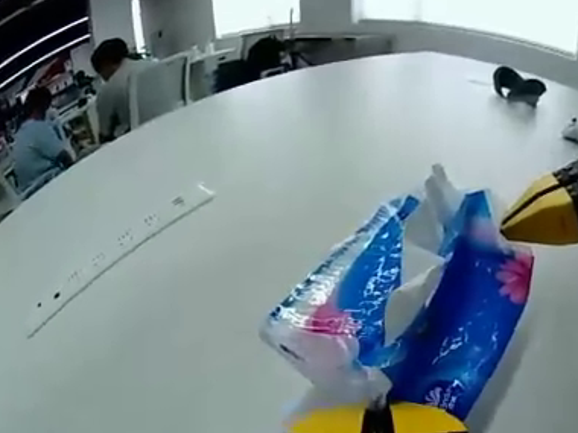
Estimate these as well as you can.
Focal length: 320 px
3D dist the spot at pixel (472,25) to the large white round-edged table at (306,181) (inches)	84.3
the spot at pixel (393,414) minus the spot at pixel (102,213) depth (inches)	-13.9
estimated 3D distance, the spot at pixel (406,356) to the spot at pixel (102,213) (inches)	18.6
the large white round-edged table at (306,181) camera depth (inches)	15.3
